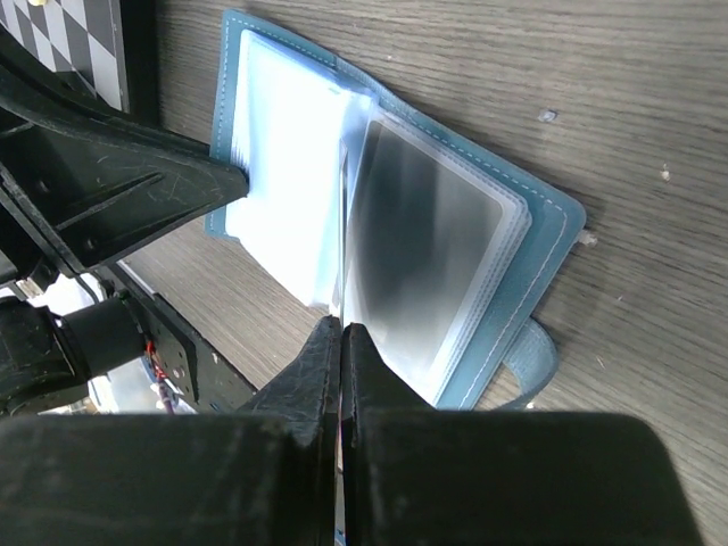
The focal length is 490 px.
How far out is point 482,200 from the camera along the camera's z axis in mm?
139

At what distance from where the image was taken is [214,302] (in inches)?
13.29

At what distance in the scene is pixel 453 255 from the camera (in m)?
0.153

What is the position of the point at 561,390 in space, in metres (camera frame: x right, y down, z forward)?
(0.061, 0.037, 0.154)

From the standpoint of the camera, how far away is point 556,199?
0.128m

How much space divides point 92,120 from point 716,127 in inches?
8.19

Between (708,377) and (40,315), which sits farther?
(40,315)

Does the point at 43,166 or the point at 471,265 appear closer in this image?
the point at 471,265

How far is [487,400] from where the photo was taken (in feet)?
0.588

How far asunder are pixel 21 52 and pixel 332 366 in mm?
194

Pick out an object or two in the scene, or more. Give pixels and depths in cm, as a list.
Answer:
- sleeves (438, 229): 15.5 cm

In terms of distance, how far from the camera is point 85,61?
29.2 cm

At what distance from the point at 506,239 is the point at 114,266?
0.449m

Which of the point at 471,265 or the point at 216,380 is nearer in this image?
the point at 471,265

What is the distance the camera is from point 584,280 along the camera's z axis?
0.136 metres

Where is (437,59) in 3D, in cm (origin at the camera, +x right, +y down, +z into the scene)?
(2.1, -6.2, 14.4)

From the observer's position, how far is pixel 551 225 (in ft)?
0.430

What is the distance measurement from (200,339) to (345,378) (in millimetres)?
315
